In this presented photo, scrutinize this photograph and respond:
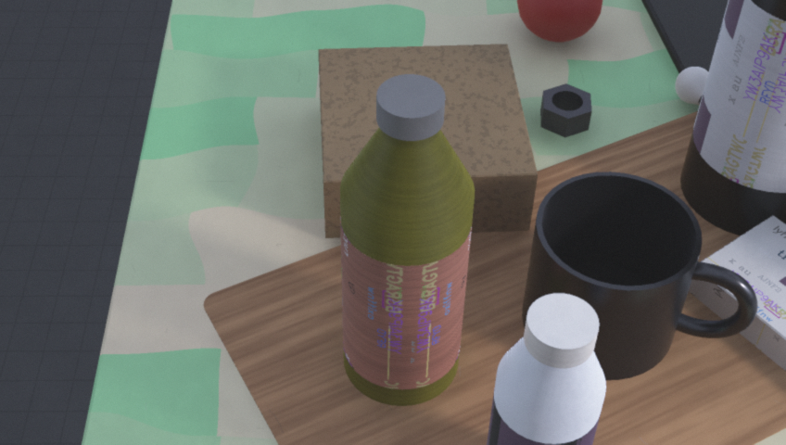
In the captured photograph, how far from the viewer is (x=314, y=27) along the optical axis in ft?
2.76

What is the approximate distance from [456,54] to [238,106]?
0.508 ft

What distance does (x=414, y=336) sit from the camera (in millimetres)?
562

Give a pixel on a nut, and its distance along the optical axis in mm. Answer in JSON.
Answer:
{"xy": [565, 110], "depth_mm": 753}

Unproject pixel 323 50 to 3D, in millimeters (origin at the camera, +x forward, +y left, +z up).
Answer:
(740, 46, 112)

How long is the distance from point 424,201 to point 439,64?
0.24m

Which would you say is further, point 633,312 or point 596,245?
point 596,245

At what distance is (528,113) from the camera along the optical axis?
77.6 centimetres

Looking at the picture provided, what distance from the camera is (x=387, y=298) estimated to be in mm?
543

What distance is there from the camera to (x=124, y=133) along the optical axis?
2.08 metres

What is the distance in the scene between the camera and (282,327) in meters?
0.64

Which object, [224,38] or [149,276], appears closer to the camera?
[149,276]

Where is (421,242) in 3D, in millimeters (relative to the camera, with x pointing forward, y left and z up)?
(514, -13, -9)

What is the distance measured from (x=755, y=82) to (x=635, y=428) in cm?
20.1

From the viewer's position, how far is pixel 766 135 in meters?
0.64

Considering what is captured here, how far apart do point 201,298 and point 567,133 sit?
0.27 metres

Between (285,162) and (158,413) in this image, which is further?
(285,162)

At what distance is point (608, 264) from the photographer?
26.49 inches
